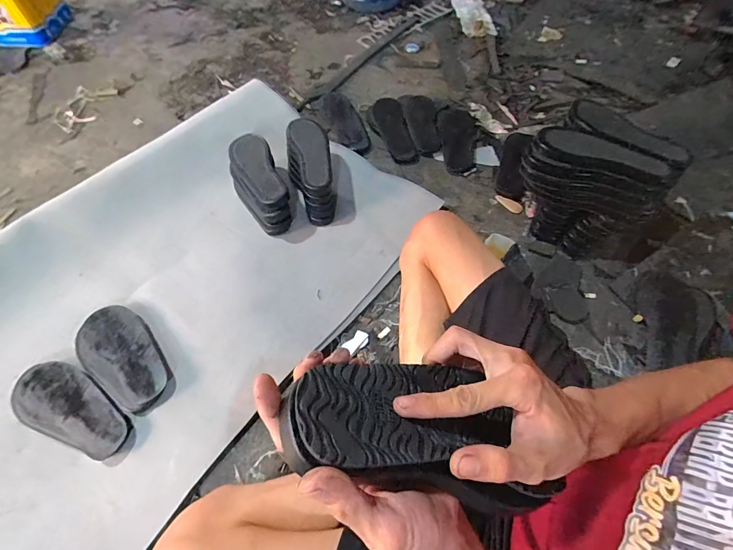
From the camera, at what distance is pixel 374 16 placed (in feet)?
4.401

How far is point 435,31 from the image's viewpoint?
1277mm

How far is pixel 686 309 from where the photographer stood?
2.396ft

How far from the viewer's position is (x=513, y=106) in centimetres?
106.5

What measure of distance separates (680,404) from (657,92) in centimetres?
119.6

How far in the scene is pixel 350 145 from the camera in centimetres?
97.0

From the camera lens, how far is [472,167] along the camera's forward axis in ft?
3.120

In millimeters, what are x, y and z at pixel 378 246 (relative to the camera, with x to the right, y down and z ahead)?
(28, -67, 824)

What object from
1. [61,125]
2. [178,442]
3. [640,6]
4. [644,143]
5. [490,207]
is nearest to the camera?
[178,442]

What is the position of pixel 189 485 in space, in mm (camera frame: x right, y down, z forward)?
(-275, 326, 548)

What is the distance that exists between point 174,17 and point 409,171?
1.075 meters

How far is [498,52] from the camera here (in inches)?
48.31

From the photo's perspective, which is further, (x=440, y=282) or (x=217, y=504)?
(x=440, y=282)

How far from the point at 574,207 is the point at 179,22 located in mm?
1424

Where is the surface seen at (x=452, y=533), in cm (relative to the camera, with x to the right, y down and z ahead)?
(6.0, 17.9, 24.5)

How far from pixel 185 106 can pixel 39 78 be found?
1.660 ft

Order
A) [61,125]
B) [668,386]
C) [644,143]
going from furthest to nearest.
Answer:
[61,125]
[644,143]
[668,386]

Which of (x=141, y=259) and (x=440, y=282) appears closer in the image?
(x=440, y=282)

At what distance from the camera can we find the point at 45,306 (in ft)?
2.274

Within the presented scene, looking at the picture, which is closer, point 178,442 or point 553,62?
point 178,442

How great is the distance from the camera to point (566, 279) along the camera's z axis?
30.96 inches

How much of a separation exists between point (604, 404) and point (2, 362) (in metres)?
0.928

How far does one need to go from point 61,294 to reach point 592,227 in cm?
112.3
